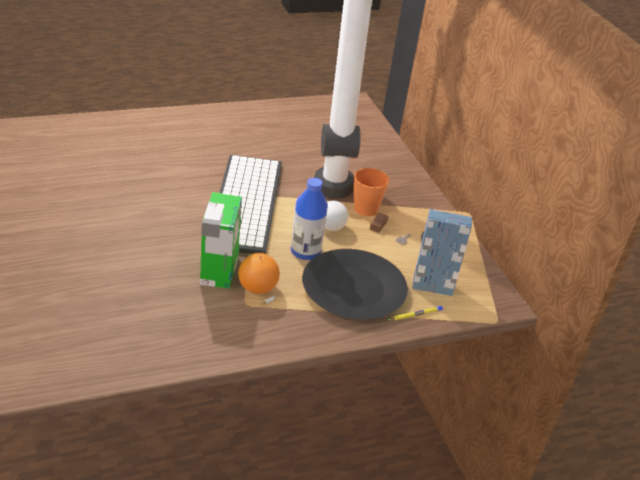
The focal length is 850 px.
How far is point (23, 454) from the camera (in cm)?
237.5
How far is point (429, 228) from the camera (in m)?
1.687
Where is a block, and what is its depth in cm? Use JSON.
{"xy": [378, 222], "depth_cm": 193.0}
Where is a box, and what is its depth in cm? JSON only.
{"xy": [441, 252], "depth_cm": 171.8}
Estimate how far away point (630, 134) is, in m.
1.641
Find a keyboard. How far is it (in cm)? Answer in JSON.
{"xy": [256, 198], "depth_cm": 195.0}
